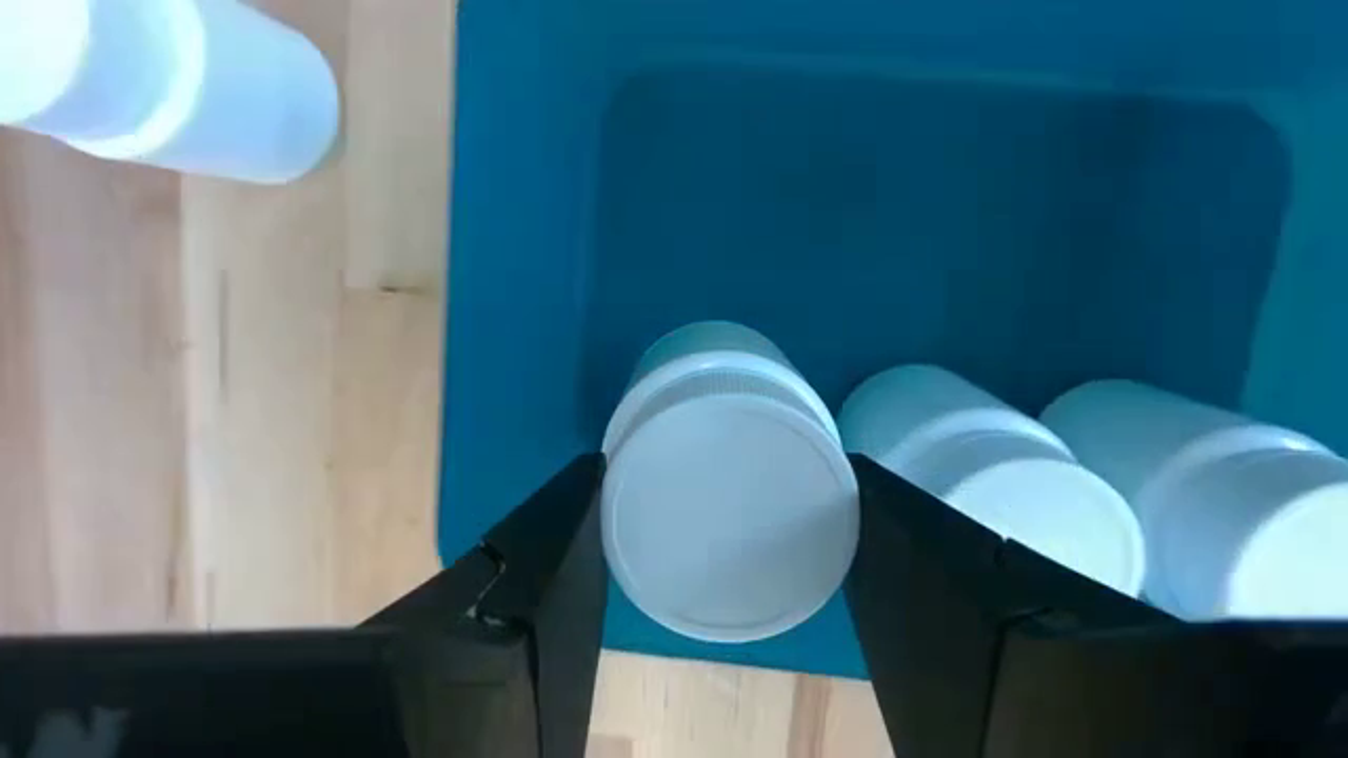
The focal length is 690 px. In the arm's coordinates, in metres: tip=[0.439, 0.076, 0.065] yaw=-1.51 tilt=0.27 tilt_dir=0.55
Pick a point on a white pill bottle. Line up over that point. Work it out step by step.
White pill bottle: pixel (725, 506)
Going straight down, the gripper lands at: (736, 493)
Offset right in the image ~ -0.001 m
Offset up in the image ~ 0.002 m
Image right, in the arm's axes = (cos(yaw), sin(yaw)) = (cos(-1.51), sin(-1.51)) = (0.061, -0.998)
Image up, in the arm's axes = (-sin(yaw), cos(yaw)) = (0.998, 0.061)
Move = offset right * image right + offset up * image up = -0.001 * (0.061, -0.998) + 0.002 * (0.998, 0.061) = (0.002, 0.001) m
New position = tip + move = (0.439, 0.076) + (0.002, 0.001) = (0.441, 0.077) m
Length of the move = sqrt(0.002**2 + 0.001**2) = 0.002 m
Lined up already (within 0.02 m)? 0.002 < 0.02, so yes
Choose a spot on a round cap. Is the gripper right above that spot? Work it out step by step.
Round cap: pixel (628, 525)
Going straight down, the gripper lands at: (736, 493)
Offset right in the image ~ -0.014 m
Offset up in the image ~ 0.000 m
Image right, in the arm's axes = (cos(yaw), sin(yaw)) = (cos(-1.51), sin(-1.51)) = (0.061, -0.998)
Image up, in the arm's axes = (-sin(yaw), cos(yaw)) = (0.998, 0.061)
Move = offset right * image right + offset up * image up = -0.014 * (0.061, -0.998) + 0.000 * (0.998, 0.061) = (-0.001, 0.014) m
New position = tip + move = (0.439, 0.076) + (-0.001, 0.014) = (0.438, 0.090) m
Length of the move = sqrt((-0.001)**2 + 0.014**2) = 0.014 m
Lined up (within 0.02 m)? 0.014 < 0.02, so yes
